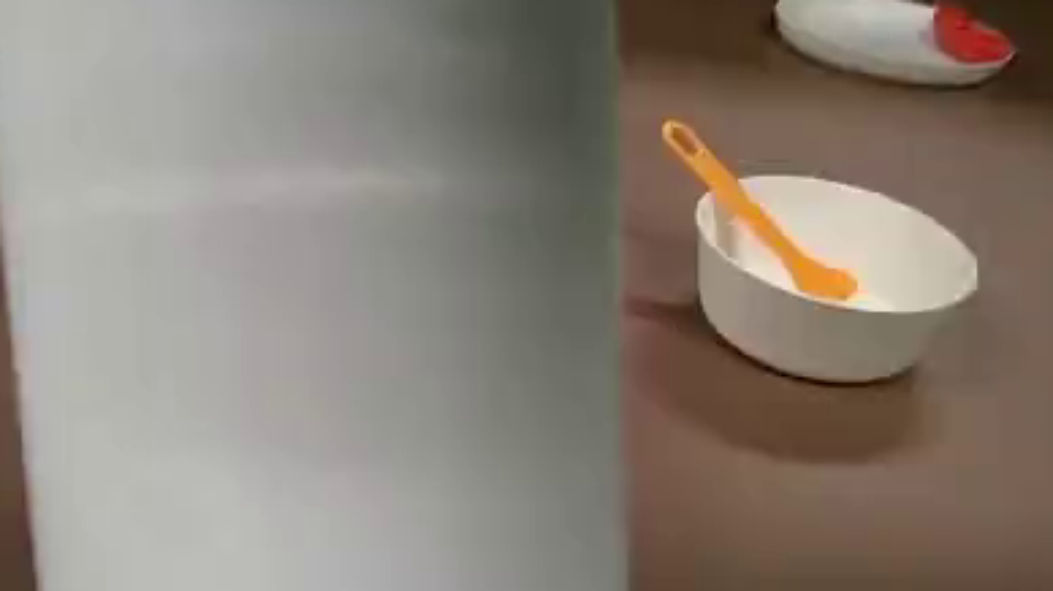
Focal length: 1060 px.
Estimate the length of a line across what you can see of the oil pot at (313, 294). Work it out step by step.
Actual size ≈ 5.6 cm
Opposite edges: (7, 295), (617, 279)
Size in pixels = √((617 - 7)² + (295 - 279)²) = 610 px
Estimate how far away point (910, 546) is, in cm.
36.6
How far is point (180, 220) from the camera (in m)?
0.081
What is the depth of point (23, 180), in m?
0.089
